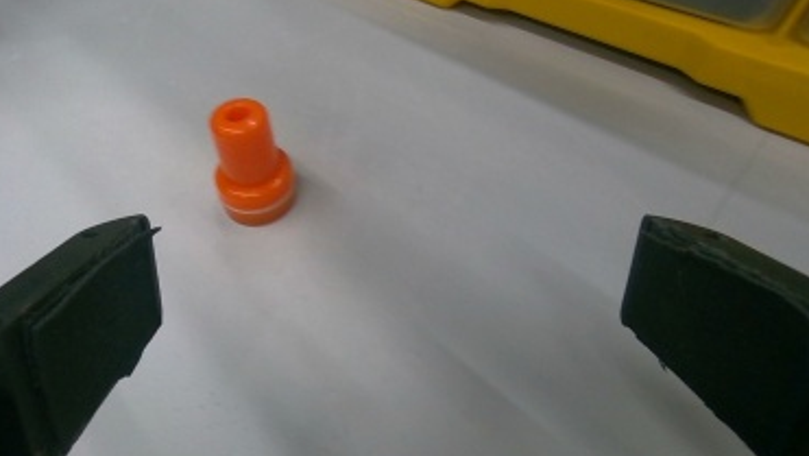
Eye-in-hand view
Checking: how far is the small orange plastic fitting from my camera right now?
14.6 centimetres
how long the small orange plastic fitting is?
4.1 centimetres
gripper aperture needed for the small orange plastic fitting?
2.3 centimetres
